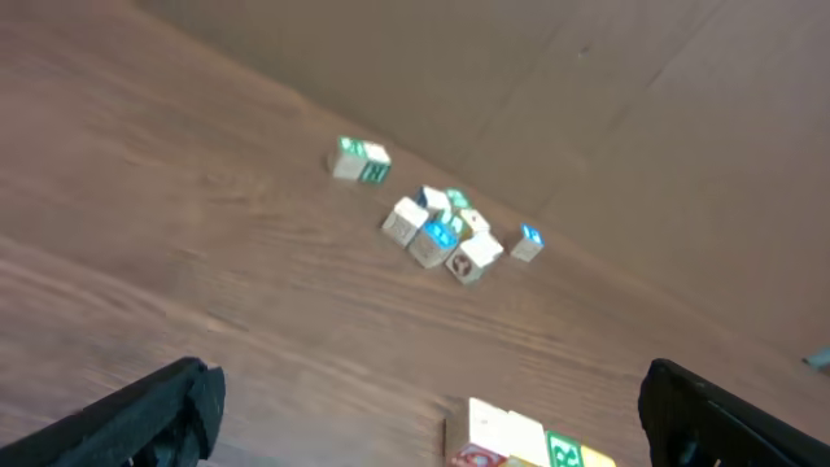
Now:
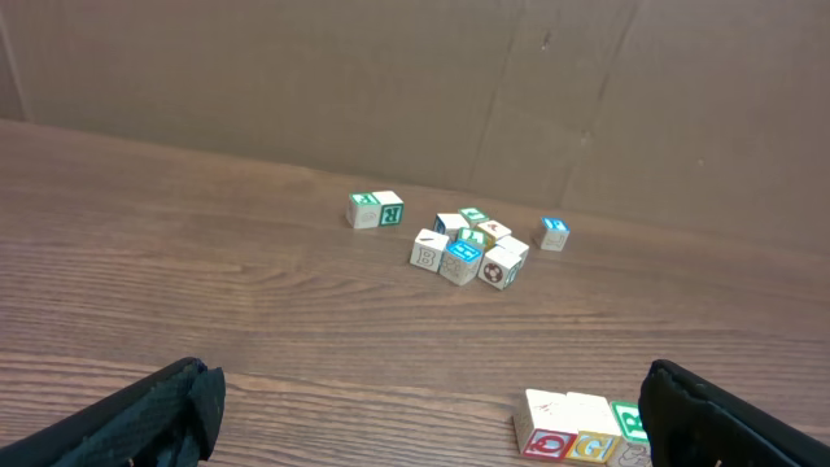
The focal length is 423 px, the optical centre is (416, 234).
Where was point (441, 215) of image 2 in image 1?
[426, 190]
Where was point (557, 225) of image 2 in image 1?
[533, 235]
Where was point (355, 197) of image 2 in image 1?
[344, 142]
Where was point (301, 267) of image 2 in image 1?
[266, 199]
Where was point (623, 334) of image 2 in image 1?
[566, 362]
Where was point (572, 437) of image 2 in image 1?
[501, 459]
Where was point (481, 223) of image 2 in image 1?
[463, 210]
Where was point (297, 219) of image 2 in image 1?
[274, 145]
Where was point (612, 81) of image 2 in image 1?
[631, 112]
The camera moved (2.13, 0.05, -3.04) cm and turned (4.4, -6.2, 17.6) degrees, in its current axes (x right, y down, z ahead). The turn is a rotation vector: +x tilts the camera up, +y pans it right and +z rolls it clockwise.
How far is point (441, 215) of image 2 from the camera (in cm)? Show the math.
In image 1: (426, 190)
Lens distortion: small
With the camera's turn undone = (426, 190) rotated by (-4.4, 6.2, -17.6) degrees = (462, 214)
Shift in x = 462 - 441 = 21 px
Pixels from centre = 462 - 416 = 46 px
Depth = (focal length · move right - pixels from centre · move ahead) / shift = (423 · 2.13 - 46 · (-3.04)) / 21 = (900.99 - (-139.84)) / 21 = 1040.83 / 21 = 49.6 cm
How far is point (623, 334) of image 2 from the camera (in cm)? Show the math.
In image 1: (566, 362)
Lens distortion: small
With the camera's turn undone = (566, 362) rotated by (-4.4, 6.2, -17.6) degrees = (663, 342)
Shift in x = 663 - 623 = 40 px
Pixels from centre = 663 - 416 = 247 px
Depth = (focal length · move right - pixels from centre · move ahead) / shift = (423 · 2.13 - 247 · (-3.04)) / 40 = (900.99 - (-750.88)) / 40 = 1651.87 / 40 = 41.3 cm
